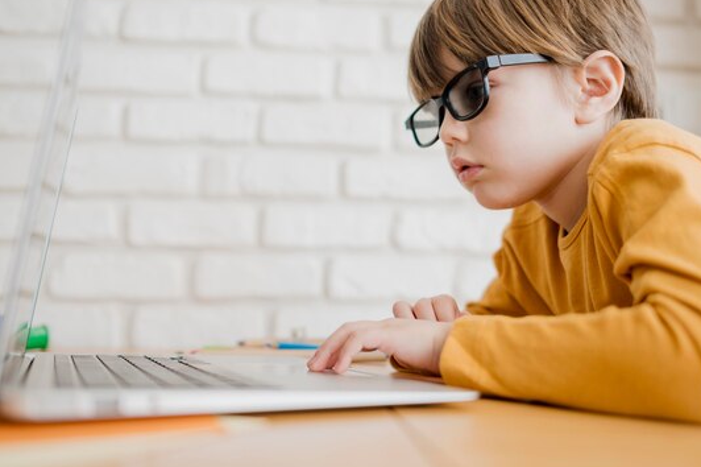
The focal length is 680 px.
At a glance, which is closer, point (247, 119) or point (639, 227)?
point (639, 227)

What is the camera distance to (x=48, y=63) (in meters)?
1.38

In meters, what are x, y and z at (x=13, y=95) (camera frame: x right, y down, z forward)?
(-0.67, -0.27, 1.37)

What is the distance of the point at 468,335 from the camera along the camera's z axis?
0.58 meters

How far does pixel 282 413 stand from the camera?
473 mm

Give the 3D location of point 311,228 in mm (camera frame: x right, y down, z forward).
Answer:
(-78, -9, 1365)

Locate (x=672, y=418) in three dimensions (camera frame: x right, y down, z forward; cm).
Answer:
(24, 14, 50)

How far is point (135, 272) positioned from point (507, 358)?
0.95 m

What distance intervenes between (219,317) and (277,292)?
12 cm

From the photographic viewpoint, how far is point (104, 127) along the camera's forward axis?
1.36 m

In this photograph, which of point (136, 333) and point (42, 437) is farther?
point (136, 333)

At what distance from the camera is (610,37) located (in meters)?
0.88

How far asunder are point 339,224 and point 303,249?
87 mm

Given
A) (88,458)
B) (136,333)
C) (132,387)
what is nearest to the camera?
(88,458)

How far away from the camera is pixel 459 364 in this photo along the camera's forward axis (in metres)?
0.57

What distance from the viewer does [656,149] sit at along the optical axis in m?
0.60

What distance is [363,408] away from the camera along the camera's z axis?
501mm

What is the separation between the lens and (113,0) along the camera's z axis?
55.0 inches

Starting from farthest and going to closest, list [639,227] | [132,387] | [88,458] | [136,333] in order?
[136,333] → [639,227] → [132,387] → [88,458]

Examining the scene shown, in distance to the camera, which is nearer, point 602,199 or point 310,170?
point 602,199

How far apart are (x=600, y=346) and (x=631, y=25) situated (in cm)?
58

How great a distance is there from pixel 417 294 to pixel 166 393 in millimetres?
1004

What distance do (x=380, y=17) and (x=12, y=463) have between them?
4.15 ft
